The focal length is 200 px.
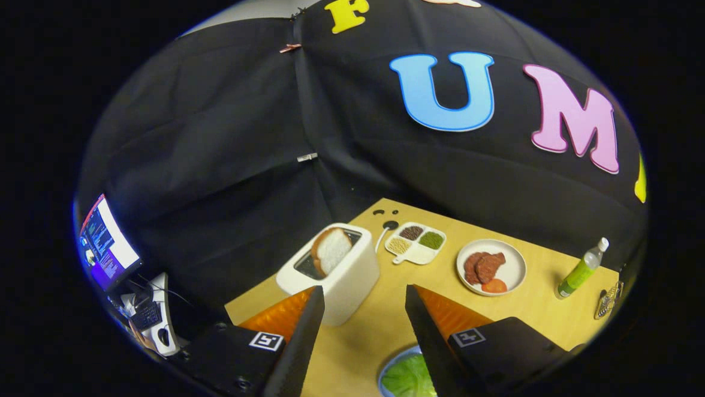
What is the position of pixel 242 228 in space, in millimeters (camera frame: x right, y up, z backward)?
(-499, -144, -780)

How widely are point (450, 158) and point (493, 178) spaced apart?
0.157 metres

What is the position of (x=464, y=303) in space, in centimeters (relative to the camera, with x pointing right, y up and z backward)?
(24.7, -26.4, -32.4)

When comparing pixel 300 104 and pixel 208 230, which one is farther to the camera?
pixel 300 104

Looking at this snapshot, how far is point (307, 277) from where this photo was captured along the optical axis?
312mm

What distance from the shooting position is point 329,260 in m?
0.333

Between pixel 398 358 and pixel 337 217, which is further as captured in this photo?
pixel 337 217

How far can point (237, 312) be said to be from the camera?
39.1 cm

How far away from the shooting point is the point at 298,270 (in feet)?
1.095

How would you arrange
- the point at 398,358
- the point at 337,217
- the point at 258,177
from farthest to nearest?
the point at 337,217
the point at 258,177
the point at 398,358

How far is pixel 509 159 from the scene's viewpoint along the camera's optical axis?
0.415 m

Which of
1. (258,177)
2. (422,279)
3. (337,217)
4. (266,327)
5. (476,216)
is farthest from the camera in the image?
(337,217)

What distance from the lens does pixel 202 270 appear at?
0.646m

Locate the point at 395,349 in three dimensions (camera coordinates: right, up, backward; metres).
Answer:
(0.079, -0.333, -0.264)

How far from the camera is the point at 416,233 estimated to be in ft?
1.843

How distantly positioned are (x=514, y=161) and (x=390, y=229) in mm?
463

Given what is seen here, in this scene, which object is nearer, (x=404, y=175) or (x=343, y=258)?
(x=343, y=258)

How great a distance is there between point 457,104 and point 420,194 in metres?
0.410

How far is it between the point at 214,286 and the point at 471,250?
3.557 feet

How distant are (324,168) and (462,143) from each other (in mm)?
668

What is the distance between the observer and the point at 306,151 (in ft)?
3.027

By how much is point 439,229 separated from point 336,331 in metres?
0.462

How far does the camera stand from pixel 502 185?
47.0cm
